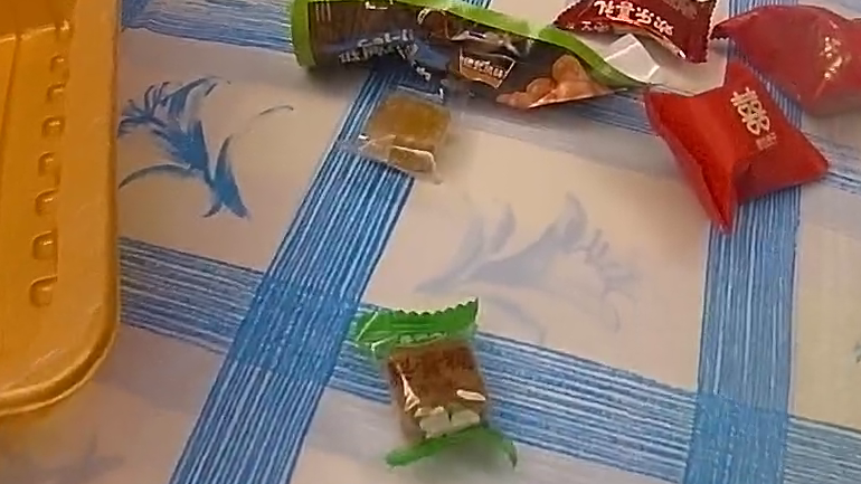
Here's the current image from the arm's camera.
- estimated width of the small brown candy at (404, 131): 2.3 centimeters.
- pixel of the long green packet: (437, 40)
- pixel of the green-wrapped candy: (434, 382)
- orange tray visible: YES.
